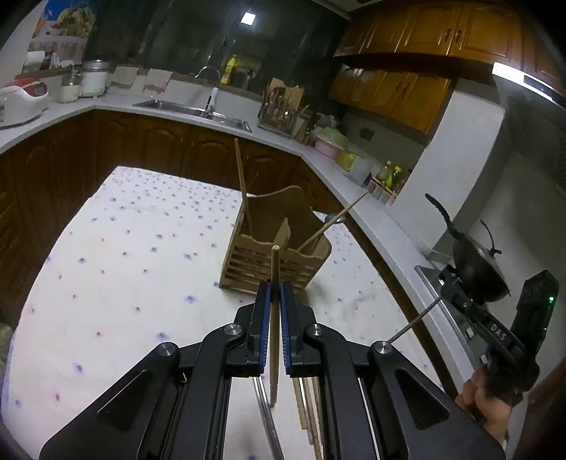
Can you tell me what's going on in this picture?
A gripper with dark jaws reaches over a cloth-covered table with thin sticks and a brown wooden container, in a kitchen with wooden cabinets and a sink, while a hand holds a black device at the right.
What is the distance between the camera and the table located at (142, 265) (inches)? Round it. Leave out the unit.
12
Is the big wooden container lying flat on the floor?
No, it isn't.
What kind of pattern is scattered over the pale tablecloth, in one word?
Floral
